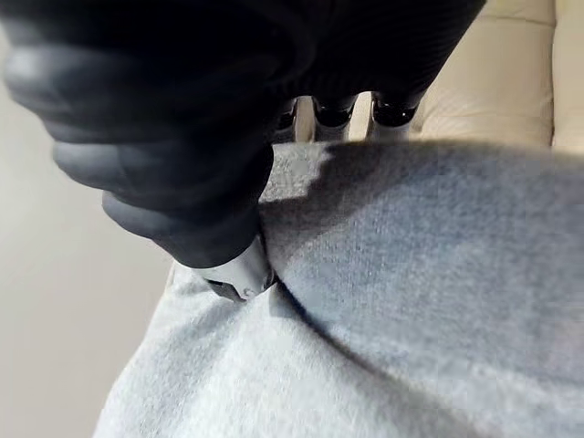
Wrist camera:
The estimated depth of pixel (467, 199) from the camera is 91 millimeters.
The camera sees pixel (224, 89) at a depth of 49 millimeters.
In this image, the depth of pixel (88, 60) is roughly 40 millimeters.
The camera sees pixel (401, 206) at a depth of 94 millimeters.
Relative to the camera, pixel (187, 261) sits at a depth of 85 millimeters.
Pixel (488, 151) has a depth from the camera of 88 millimeters.
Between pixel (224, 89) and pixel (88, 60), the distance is 20 millimeters.
